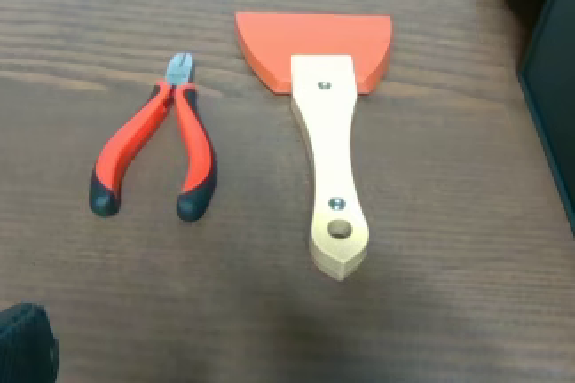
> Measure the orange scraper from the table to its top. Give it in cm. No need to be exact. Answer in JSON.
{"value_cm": 2}
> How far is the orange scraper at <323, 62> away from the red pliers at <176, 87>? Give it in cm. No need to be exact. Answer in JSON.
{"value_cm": 8}
